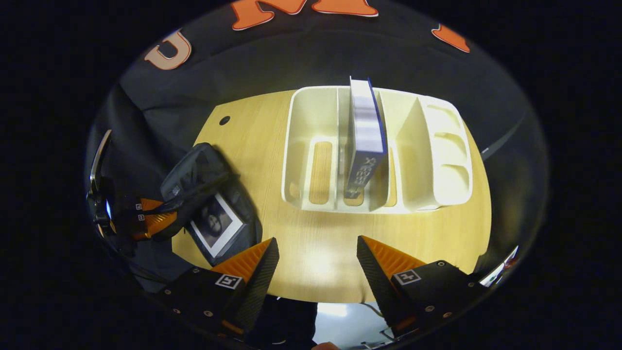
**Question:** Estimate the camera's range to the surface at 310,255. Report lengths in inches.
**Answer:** 12.2 inches

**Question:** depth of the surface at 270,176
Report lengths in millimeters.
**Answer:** 404 millimeters

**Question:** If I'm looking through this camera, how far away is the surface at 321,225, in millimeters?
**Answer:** 331 millimeters

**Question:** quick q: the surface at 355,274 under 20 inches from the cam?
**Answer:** yes

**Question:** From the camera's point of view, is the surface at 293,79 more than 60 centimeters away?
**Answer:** no

